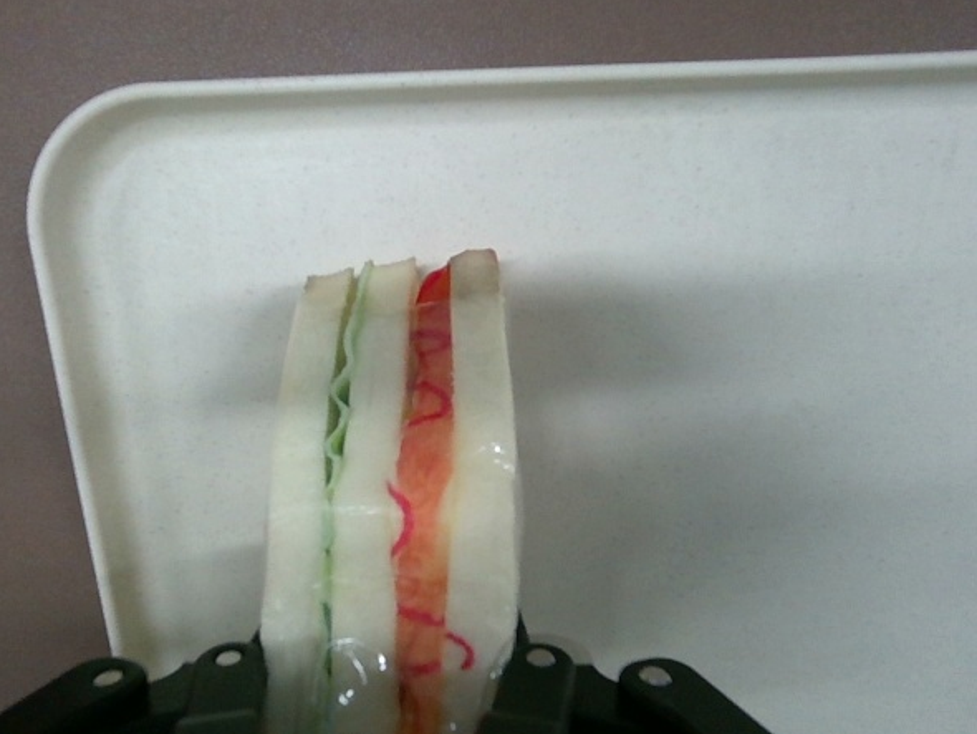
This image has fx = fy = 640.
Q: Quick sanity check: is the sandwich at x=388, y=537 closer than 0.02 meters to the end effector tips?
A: No.
